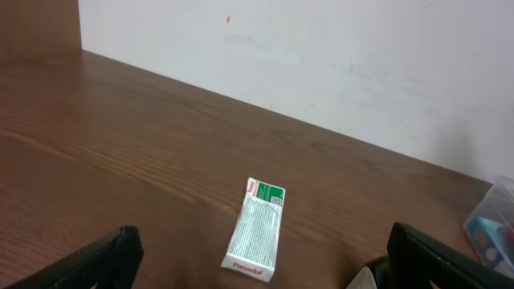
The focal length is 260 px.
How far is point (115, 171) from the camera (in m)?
0.335
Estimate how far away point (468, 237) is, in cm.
40.2
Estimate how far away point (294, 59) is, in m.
0.554
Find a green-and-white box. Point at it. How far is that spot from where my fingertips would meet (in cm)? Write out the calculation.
Where the fingertips would meet: at (256, 237), depth ≈ 9.5 cm
Green-and-white box: at (250, 257), depth ≈ 25.1 cm
Forward = object depth - fingertip depth = 25.1 - 9.5 = 15.6 cm
Right of the fingertips ≈ -0.7 cm
Down from the fingertips ≈ 7.4 cm
Straight-line distance = √(forward² + right² + down²) = √(15.6² + (-0.7)² + 7.4²) = 17.3 cm
